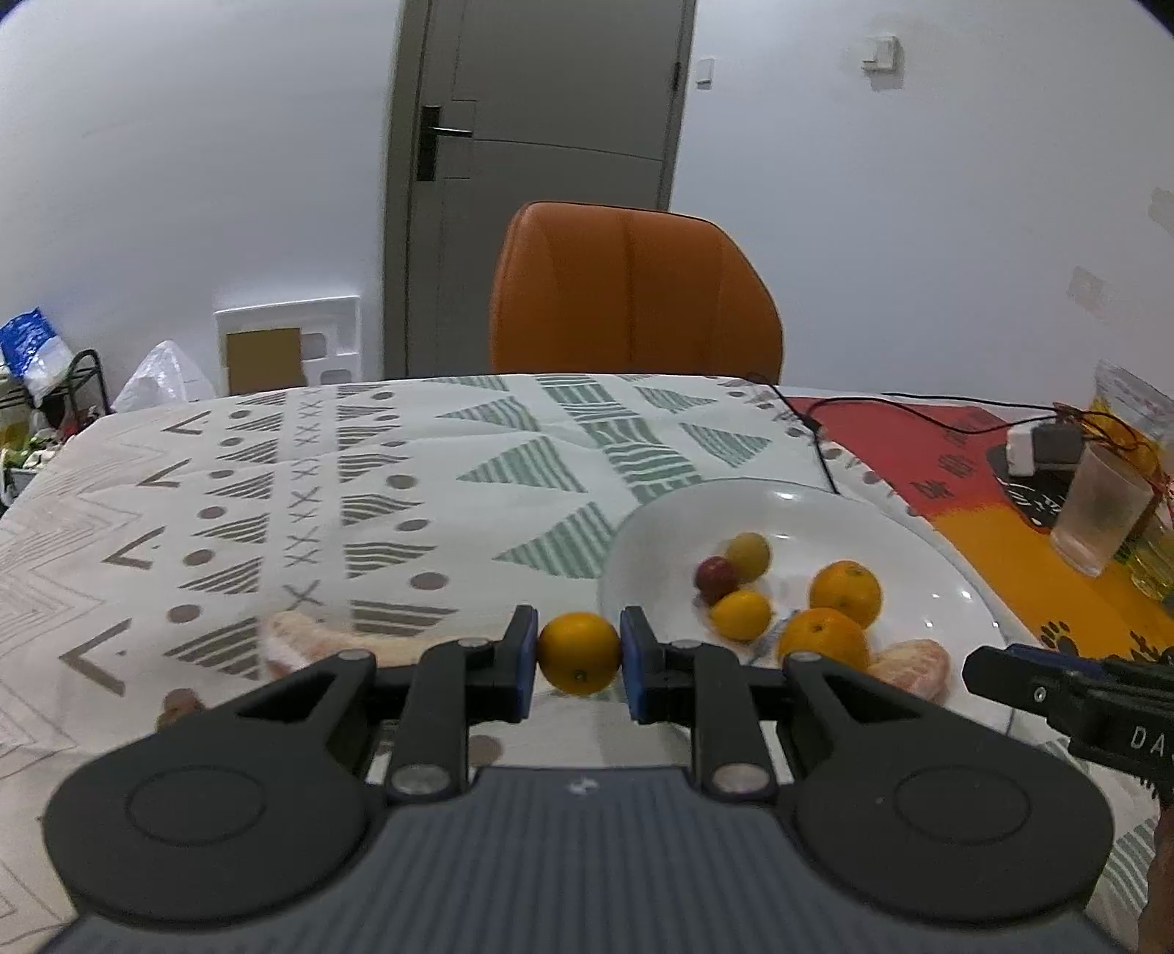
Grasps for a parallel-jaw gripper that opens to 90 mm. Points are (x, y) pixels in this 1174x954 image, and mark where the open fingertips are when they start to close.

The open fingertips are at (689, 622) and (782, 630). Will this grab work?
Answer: Yes

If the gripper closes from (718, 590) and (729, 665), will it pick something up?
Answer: No

